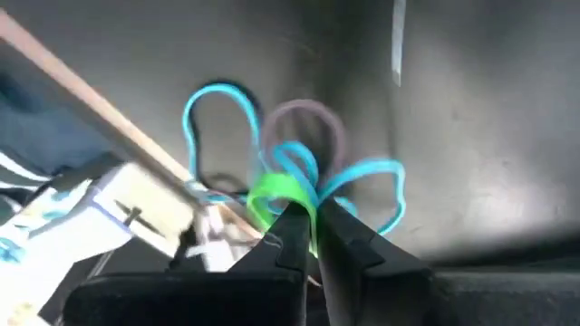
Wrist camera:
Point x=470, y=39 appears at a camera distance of 3.6 in.
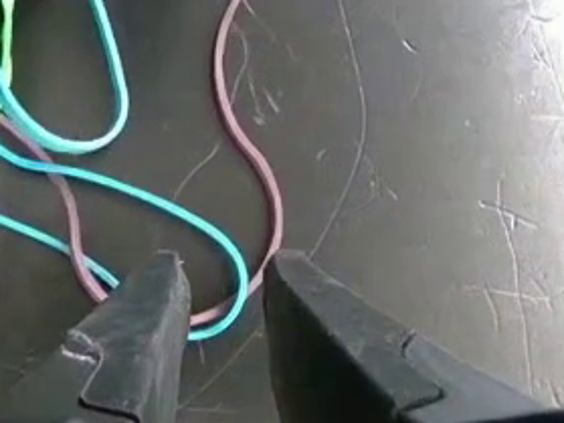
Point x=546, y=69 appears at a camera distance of 7.7 in.
